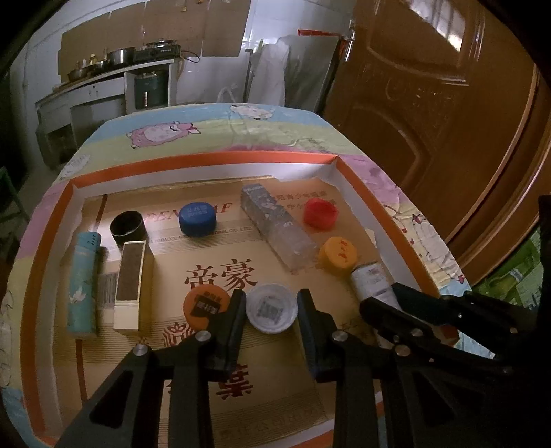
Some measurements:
If arms enter from the left and right edges of the photo and the nearer arm always does the grasp, should the left arm take the wooden door near column 430, row 103?

no

If the arm slides the orange cap near column 205, row 303 to the right in the image, does that move it away from or toward the red cap near column 320, row 213?

toward

If the white bottle cap near column 272, row 312 were pushed directly away from the wooden door near column 430, row 103, would it move to the right or left in the image?

left

If someone said the orange cap near column 205, row 303 is farther from the camera than the wooden door near column 430, row 103, would they be wrong or right?

wrong

